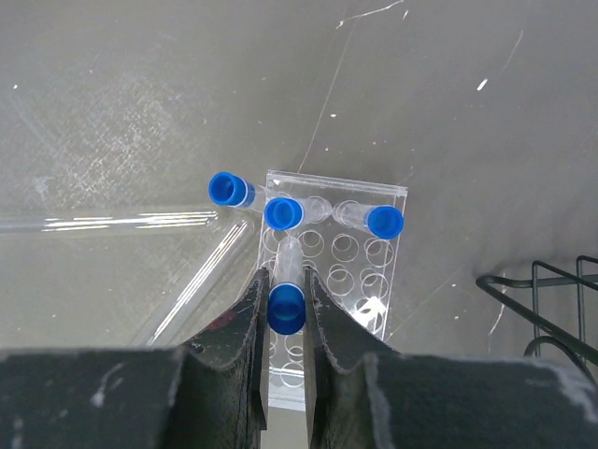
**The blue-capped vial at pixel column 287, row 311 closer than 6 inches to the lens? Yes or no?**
Yes.

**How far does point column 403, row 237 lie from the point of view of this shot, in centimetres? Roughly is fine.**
23 centimetres.

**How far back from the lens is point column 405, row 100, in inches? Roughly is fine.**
9 inches.

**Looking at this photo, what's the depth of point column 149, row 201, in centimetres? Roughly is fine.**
24 centimetres.

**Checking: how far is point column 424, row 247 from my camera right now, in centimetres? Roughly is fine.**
23 centimetres.

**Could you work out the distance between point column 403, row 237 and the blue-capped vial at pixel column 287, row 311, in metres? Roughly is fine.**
0.13 metres.

